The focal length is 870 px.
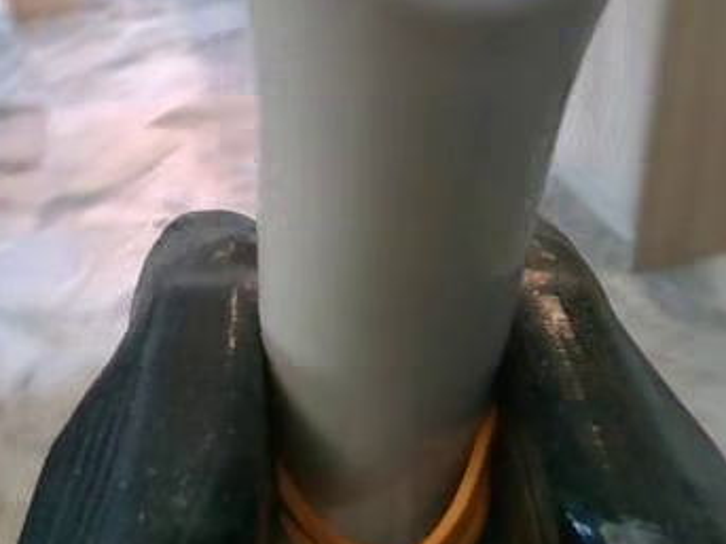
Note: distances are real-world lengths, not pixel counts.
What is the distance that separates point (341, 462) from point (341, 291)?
0.017m

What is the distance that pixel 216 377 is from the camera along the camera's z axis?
63 millimetres

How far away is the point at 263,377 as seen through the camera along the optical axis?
0.067m

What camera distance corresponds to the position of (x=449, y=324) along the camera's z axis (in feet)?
0.205

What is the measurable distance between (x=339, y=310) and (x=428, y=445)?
15 millimetres

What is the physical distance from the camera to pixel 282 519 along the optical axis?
0.074 metres

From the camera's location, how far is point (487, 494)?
0.237 feet

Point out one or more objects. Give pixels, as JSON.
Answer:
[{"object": "pale grey broom handle", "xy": [426, 113]}]

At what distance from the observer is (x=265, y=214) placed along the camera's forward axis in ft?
0.205

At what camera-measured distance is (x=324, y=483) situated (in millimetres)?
72

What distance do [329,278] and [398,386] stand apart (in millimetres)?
10

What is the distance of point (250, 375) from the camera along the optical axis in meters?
0.065

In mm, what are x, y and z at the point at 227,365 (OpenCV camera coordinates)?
(-10, 7, 64)

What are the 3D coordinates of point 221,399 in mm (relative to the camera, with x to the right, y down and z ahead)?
(-10, 9, 62)
